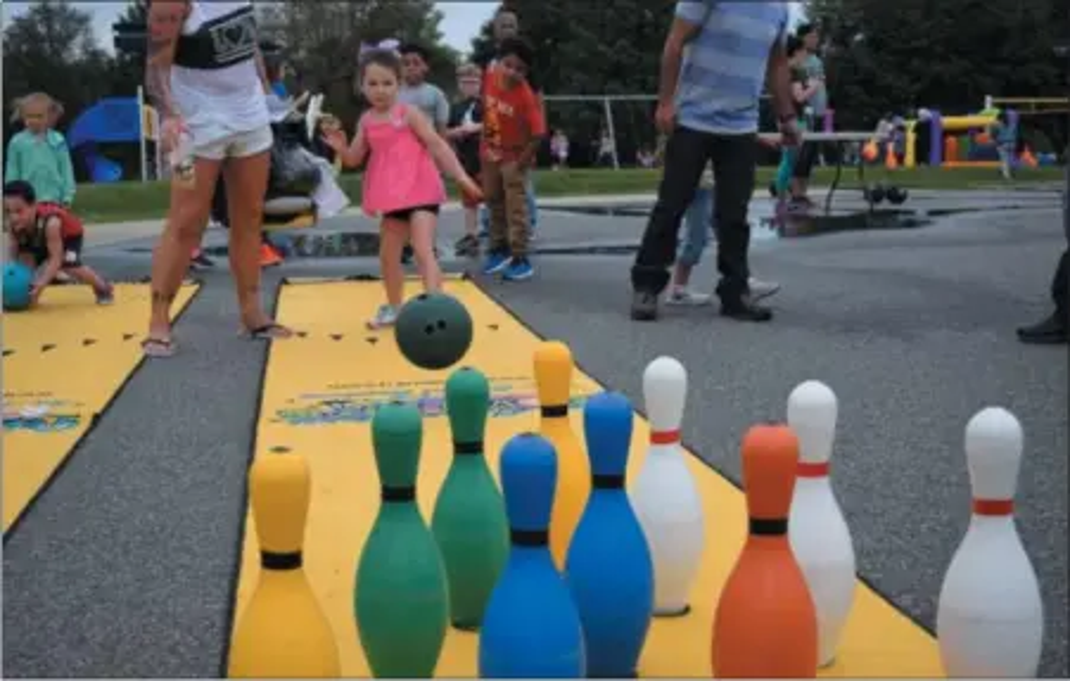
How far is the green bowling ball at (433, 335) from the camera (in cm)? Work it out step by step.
Edges: (394, 330), (473, 331)
Physical size ≈ 15.2 cm
Apparent size = √((473 − 394)² + (331 − 330)²) = 79 px
Focal length ≈ 1420 px
Depth = focal length × physical size ÷ apparent size = 1420 × 15.2 ÷ 79 = 273.2 cm
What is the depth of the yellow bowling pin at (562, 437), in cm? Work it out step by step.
Edges: (541, 341), (562, 566)
Physical size ≈ 38.7 cm
Apparent size = √((562 − 541)² + (566 − 341)²) = 226 px
Depth = focal length × physical size ÷ apparent size = 1420 × 38.7 ÷ 226 = 243.2 cm
